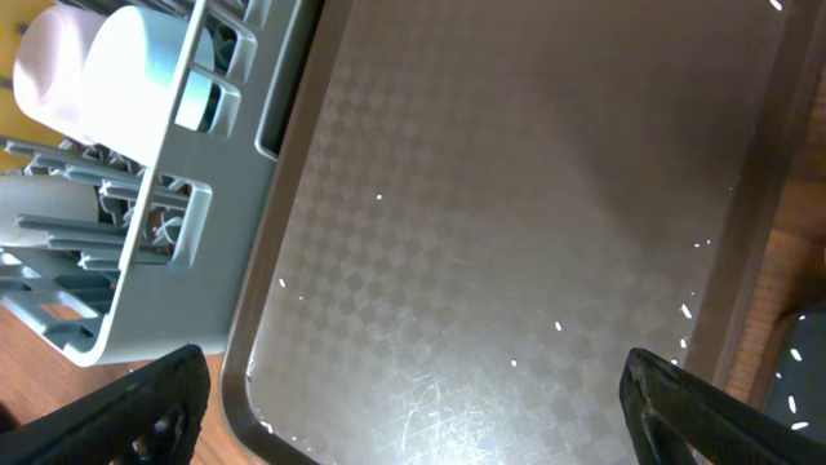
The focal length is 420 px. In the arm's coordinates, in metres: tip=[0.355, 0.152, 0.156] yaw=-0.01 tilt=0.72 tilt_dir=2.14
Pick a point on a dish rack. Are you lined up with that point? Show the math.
Dish rack: at (150, 301)
Where the gripper would land, going straight down: (533, 332)
Offset right in the picture ≈ -0.229 m
Offset up in the picture ≈ 0.015 m
Picture right, in the arm's axes = (cos(yaw), sin(yaw)) = (cos(-0.01), sin(-0.01)) = (1.000, -0.010)
Picture up, in the arm's axes = (-sin(yaw), cos(yaw)) = (0.010, 1.000)
Move = offset right × picture right + offset up × picture up = -0.229 × (1.000, -0.010) + 0.015 × (0.010, 1.000) = (-0.229, 0.017) m
Target = tip + move = (0.355, 0.152) + (-0.229, 0.017) = (0.126, 0.169) m
Distance to move = √((-0.229)² + 0.017²) = 0.230 m
Lined up (within 0.02 m)? 0.230 ≥ 0.02, so no
